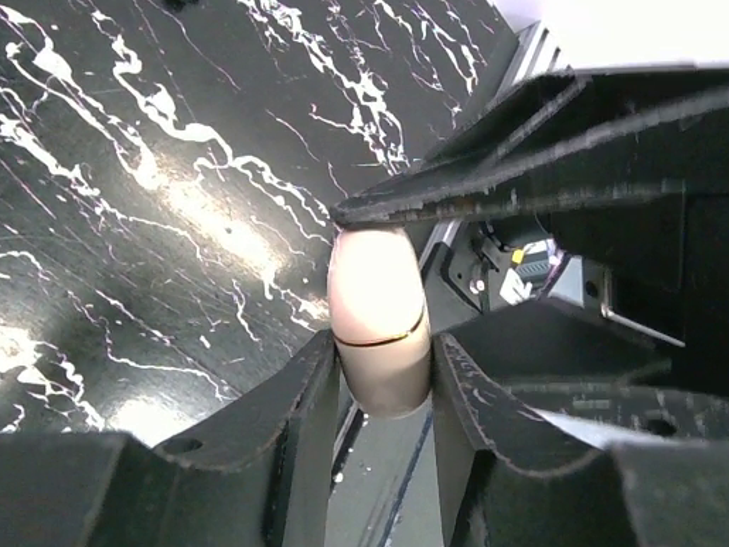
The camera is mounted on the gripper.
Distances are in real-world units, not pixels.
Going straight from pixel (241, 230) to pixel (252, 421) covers thirty centimetres.
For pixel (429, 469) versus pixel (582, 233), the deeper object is pixel (429, 469).
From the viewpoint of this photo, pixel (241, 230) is thirty-eight centimetres away.
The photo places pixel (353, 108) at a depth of forty-six centimetres.
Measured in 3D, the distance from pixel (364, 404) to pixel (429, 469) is thirty-three centimetres.
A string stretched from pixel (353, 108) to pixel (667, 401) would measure thirty-eight centimetres.
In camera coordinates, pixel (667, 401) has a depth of thirteen centimetres.
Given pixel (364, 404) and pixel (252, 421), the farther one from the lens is pixel (364, 404).
